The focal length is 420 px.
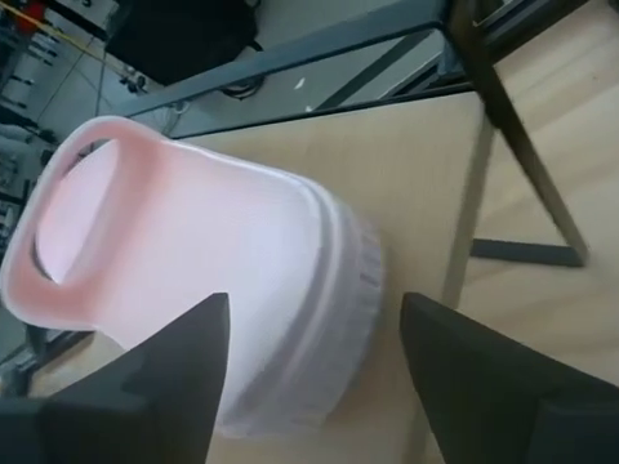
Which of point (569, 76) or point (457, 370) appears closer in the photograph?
point (457, 370)

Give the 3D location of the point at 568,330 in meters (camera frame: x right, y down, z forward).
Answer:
(0.132, 0.051, 0.222)

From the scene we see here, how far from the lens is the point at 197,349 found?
74 mm

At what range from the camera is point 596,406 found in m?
0.053

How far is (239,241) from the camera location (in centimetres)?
13.5

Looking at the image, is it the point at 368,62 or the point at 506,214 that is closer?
the point at 506,214

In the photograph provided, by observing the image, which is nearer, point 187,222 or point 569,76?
point 187,222

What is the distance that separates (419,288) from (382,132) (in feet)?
0.179

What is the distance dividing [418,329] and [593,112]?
0.224m

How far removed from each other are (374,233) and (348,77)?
1.642 meters

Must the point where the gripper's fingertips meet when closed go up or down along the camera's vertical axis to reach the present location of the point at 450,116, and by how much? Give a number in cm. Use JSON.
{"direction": "up", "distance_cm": 5.3}

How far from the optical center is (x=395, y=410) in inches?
4.38

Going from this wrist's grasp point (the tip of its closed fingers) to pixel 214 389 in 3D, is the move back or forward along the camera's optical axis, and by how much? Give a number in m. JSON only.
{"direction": "back", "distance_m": 0.024}

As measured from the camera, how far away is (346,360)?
11.5cm

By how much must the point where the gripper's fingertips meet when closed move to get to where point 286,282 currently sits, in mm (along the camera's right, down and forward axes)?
(-9, -6, 4)

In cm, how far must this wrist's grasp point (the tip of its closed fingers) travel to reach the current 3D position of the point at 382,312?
2.2

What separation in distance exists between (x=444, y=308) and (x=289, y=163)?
9.2 cm

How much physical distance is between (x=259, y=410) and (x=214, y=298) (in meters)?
0.034

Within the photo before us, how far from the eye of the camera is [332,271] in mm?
109

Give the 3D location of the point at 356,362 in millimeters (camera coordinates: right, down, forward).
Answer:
(13, 37, 117)

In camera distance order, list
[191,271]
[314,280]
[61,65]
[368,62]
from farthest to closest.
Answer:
[61,65], [368,62], [191,271], [314,280]

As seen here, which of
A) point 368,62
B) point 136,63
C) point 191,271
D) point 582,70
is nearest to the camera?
point 191,271

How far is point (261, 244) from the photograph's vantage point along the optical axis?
12.7cm

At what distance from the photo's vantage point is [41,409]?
0.033 metres

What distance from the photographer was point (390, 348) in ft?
0.385

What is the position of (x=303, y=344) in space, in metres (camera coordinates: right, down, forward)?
(-0.002, 0.029, 0.107)

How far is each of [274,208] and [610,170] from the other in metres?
0.204
